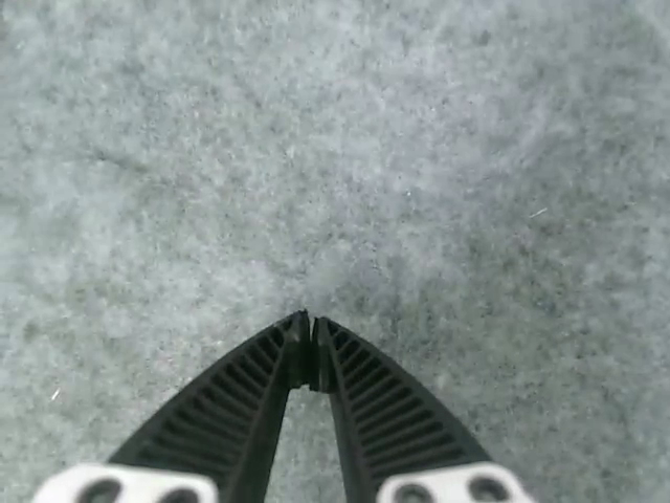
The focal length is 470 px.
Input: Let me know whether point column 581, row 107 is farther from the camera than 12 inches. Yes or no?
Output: No
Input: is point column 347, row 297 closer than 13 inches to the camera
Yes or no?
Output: Yes
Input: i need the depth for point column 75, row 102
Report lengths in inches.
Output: The depth is 5.7 inches.
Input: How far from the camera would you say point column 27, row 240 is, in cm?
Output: About 14.0 centimetres from the camera.
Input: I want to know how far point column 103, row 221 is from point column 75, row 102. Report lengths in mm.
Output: My estimate is 38 millimetres.
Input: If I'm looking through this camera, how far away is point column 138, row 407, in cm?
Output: It's roughly 13.5 centimetres from the lens.
